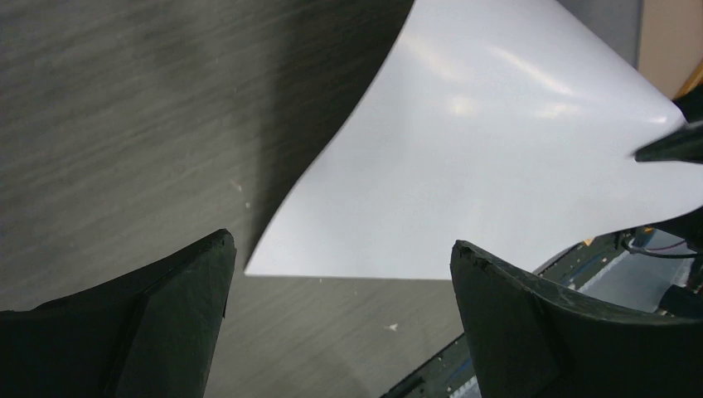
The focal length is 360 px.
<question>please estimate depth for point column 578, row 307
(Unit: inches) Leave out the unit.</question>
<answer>3.0</answer>
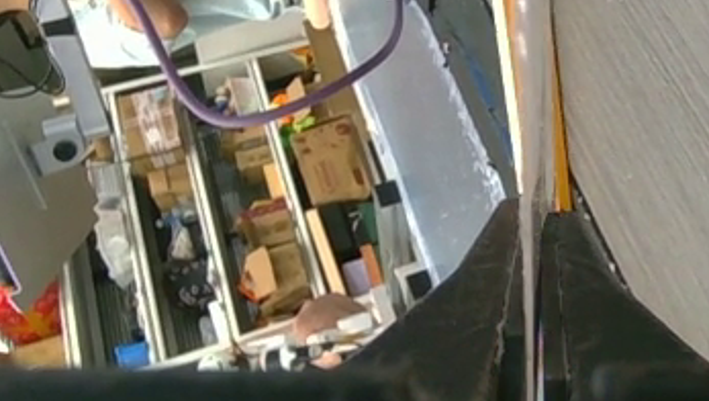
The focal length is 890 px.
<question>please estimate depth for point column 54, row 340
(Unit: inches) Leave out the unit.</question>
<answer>155.0</answer>
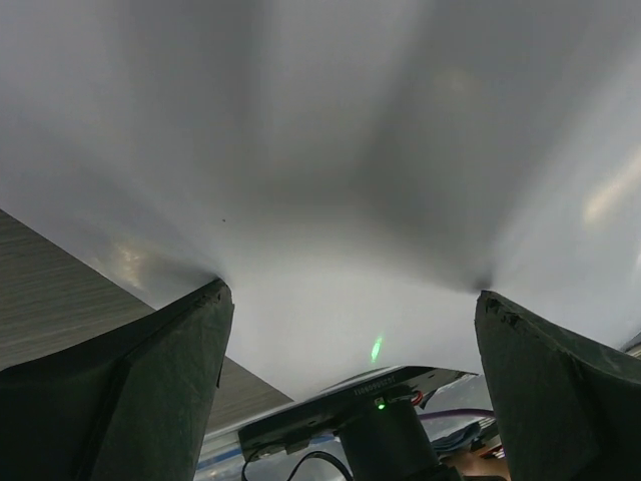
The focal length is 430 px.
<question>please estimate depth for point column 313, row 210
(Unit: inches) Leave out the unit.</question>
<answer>5.6</answer>
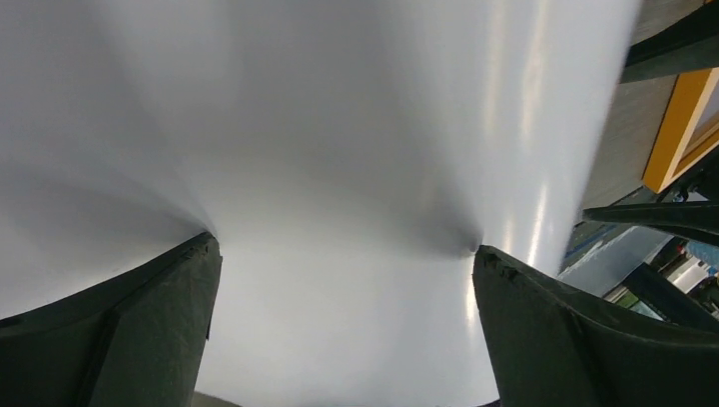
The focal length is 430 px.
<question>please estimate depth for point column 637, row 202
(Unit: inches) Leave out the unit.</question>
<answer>20.9</answer>
